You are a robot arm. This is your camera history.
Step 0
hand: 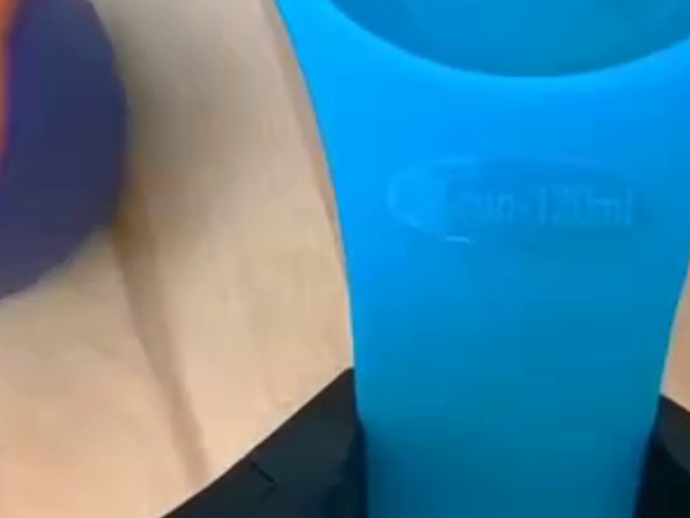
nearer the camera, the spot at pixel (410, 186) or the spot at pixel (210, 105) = The spot at pixel (410, 186).
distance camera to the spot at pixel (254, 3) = 16 cm.
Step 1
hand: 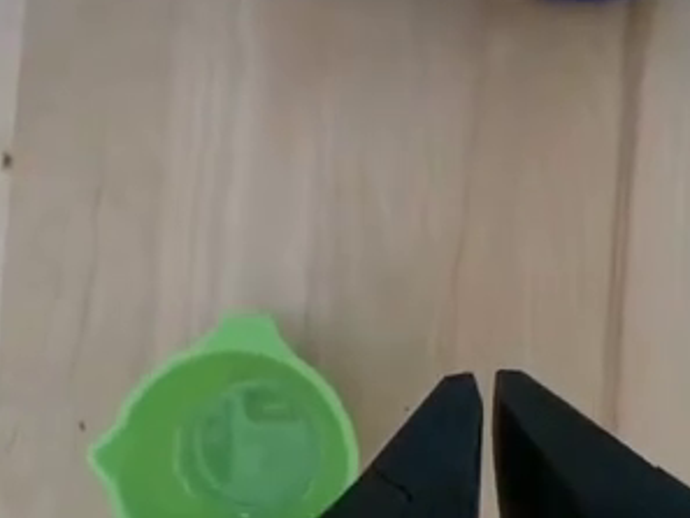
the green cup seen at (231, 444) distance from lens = 23 cm.
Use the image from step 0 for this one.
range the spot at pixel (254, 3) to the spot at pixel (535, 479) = 12 cm.
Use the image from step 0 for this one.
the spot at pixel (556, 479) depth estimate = 8 cm.
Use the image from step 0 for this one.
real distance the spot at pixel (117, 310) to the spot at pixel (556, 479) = 11 cm.
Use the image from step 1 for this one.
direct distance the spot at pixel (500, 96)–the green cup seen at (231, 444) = 13 cm.
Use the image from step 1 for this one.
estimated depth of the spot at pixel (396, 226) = 23 cm.
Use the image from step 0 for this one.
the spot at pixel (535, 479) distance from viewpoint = 8 cm.
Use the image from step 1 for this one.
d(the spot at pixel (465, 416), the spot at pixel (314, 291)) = 15 cm.
